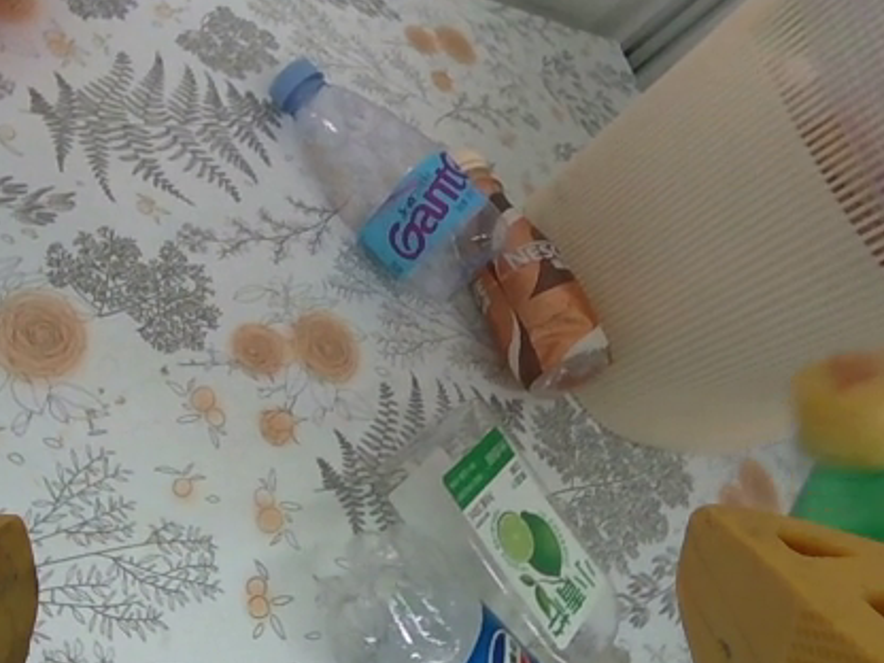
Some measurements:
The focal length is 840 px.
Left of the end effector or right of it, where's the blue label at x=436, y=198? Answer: right
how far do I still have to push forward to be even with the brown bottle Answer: around 344 mm
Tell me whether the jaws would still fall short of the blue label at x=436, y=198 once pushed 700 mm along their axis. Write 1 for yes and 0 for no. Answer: 0
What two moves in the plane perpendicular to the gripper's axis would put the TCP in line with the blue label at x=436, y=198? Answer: right by 46 mm and down by 99 mm
